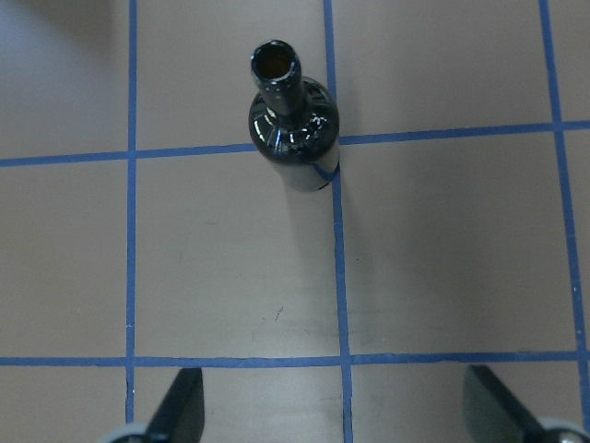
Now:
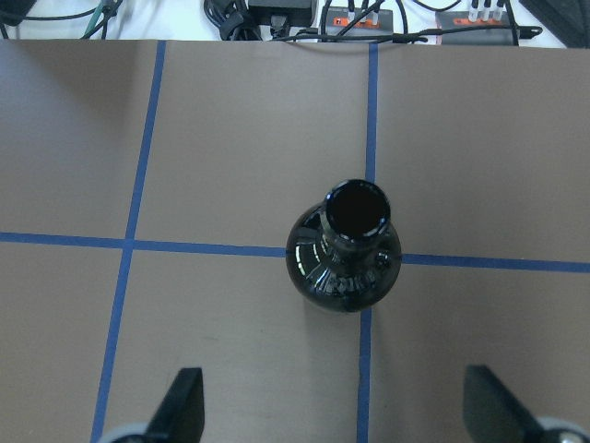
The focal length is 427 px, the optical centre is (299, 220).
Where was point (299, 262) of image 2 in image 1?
[259, 134]
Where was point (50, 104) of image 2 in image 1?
[43, 41]
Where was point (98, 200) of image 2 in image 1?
[100, 121]
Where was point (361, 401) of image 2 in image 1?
[338, 258]
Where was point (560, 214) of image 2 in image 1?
[500, 84]
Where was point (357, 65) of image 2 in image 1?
out of view
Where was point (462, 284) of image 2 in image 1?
[416, 155]
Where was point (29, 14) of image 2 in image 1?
out of view
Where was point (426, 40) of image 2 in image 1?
out of view
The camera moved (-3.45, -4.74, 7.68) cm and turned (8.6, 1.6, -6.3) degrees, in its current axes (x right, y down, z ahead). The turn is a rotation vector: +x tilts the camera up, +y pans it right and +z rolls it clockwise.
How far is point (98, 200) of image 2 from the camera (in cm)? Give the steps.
In image 1: (100, 121)
Lens distortion: small
With the camera's turn undone = (100, 121) rotated by (-8.6, -1.6, 6.3) degrees = (99, 164)
Disparity in y = 164 − 200 = -36 px
Pixels from centre = 164 − 220 = -56 px
Depth = (focal length × move down − pixels from centre × move ahead) ÷ disparity = (427 × (-4.74) − (-56) × 7.68) ÷ (-36) = (-2023.98 − (-430.08)) ÷ (-36) = -1593.9 ÷ (-36) = 44.3 cm
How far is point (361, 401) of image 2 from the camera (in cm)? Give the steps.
In image 1: (338, 258)
Lens distortion: small
With the camera's turn undone = (338, 258) rotated by (-8.6, -1.6, 6.3) degrees = (319, 327)
Disparity in y = 327 − 401 = -74 px
Pixels from centre = 327 − 220 = 107 px
Depth = (focal length × move down − pixels from centre × move ahead) ÷ disparity = (427 × (-4.74) − 107 × 7.68) ÷ (-74) = (-2023.98 − 821.76) ÷ (-74) = -2845.74 ÷ (-74) = 38.5 cm
